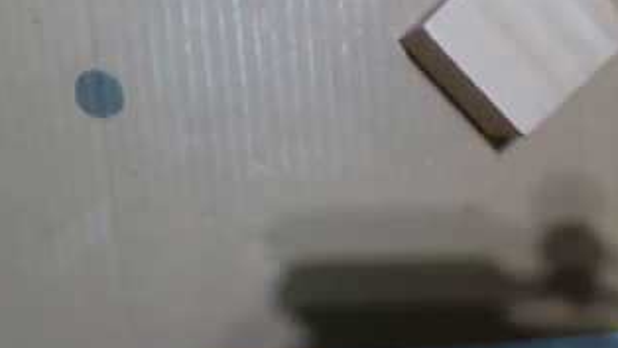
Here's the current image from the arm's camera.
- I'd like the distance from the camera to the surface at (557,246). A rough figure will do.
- It's roughly 42 centimeters from the lens.
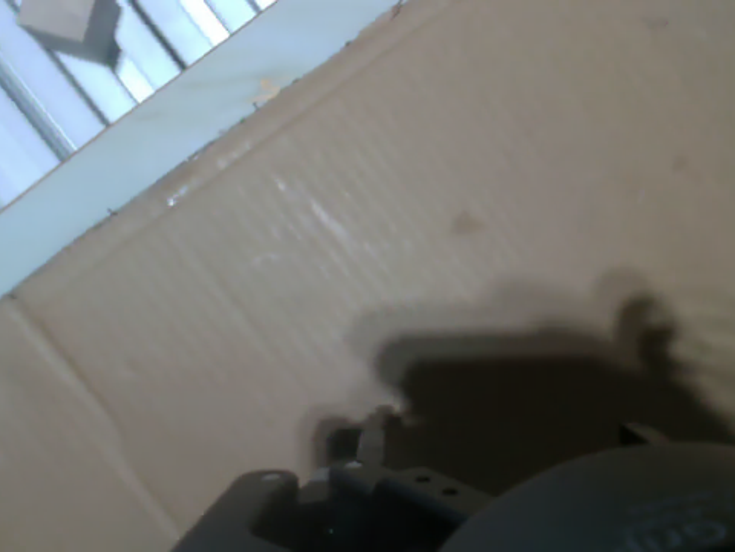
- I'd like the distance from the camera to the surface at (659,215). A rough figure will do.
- It's roughly 34 centimeters from the lens.
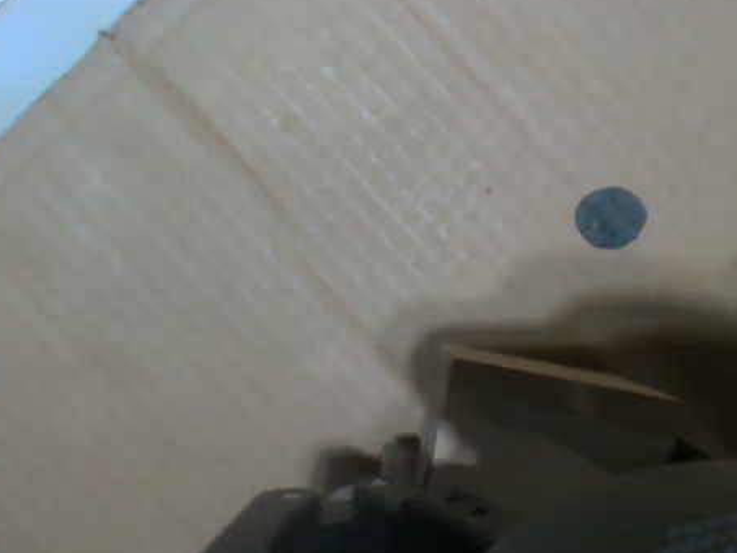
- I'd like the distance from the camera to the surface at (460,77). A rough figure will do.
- It's roughly 24 centimeters from the lens.
